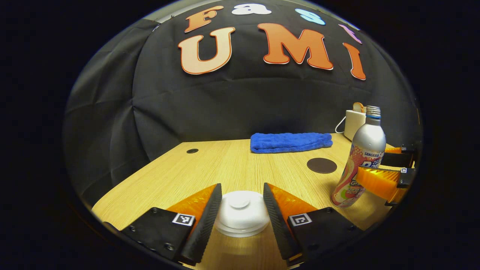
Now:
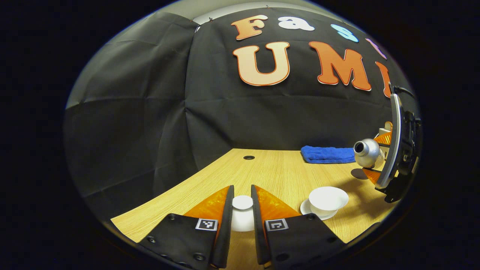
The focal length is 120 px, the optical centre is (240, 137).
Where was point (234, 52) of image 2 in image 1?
[179, 44]
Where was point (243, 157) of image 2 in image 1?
[187, 151]
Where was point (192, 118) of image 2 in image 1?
[140, 116]
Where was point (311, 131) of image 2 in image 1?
[260, 117]
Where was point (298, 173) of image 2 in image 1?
[237, 166]
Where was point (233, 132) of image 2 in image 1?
[179, 125]
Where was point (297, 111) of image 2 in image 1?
[241, 96]
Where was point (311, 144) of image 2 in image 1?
[262, 130]
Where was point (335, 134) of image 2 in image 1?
[290, 119]
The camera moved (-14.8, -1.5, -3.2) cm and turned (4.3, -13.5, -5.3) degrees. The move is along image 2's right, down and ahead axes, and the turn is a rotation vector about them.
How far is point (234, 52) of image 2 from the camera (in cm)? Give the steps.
In image 1: (179, 44)
Lens distortion: too large to triangulate
Depth by eye ≈ 54.5 cm
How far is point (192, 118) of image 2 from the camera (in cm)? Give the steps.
In image 1: (140, 116)
Lens distortion: too large to triangulate
Depth by eye ≈ 67.6 cm
